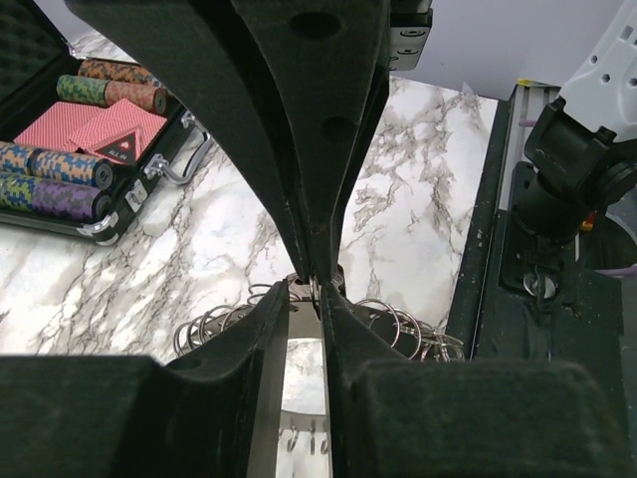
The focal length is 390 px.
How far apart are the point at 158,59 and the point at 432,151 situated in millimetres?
481

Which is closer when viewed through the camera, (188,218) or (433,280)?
(433,280)

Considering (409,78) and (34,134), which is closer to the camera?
(34,134)

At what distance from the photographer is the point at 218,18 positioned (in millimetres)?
63

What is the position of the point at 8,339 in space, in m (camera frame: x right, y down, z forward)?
(-0.274, 0.083, 0.337)

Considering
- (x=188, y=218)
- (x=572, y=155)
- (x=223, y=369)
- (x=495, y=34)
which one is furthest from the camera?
(x=495, y=34)

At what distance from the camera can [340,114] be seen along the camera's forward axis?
8.5cm

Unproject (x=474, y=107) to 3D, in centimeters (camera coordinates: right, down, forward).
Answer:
(22.8, -20.4, 57.7)

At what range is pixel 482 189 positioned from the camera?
0.471m

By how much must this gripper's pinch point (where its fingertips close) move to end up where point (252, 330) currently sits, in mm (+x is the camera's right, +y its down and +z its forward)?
(-11, 3, -53)

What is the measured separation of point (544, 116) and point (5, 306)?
51.6 centimetres

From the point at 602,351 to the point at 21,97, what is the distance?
714 millimetres

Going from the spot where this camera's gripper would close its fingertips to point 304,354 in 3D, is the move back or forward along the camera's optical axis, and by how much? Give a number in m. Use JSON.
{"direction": "forward", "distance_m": 0.188}

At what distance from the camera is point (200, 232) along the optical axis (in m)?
0.416

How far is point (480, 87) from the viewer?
2.090ft

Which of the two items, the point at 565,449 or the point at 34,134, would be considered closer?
the point at 565,449

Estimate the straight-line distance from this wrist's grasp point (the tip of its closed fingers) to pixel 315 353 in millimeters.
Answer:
203

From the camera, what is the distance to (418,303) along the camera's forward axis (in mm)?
371

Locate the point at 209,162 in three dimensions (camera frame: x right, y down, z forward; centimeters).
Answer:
(-13.9, -10.1, 48.4)

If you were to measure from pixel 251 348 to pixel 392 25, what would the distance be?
8.9 cm

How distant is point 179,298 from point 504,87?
587 millimetres

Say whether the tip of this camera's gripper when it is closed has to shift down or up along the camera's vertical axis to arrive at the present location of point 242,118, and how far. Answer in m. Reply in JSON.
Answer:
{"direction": "up", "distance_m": 0.047}

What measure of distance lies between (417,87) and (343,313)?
580mm

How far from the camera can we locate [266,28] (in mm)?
61

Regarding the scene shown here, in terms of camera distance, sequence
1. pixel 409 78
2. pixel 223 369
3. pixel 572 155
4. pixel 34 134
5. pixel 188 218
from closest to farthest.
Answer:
pixel 223 369 < pixel 572 155 < pixel 188 218 < pixel 34 134 < pixel 409 78

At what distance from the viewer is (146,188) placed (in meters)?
0.429

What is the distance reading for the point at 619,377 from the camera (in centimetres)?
32.9
